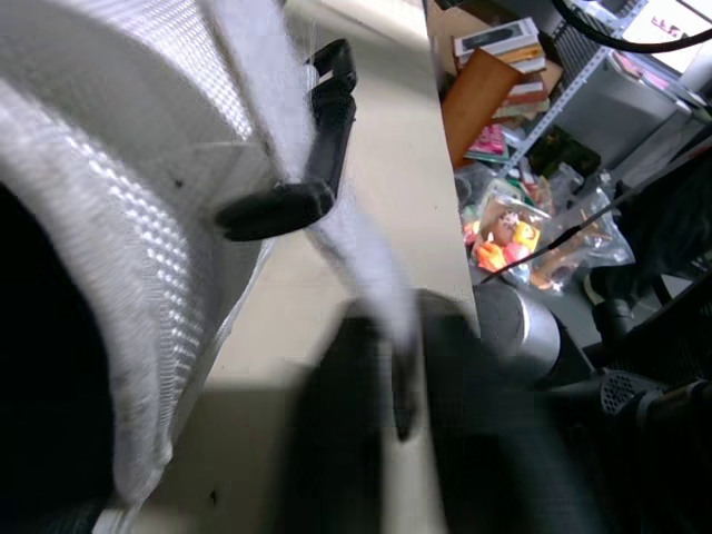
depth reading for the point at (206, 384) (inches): 3.5
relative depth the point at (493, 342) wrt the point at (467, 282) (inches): 7.5
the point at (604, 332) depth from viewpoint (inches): 18.8
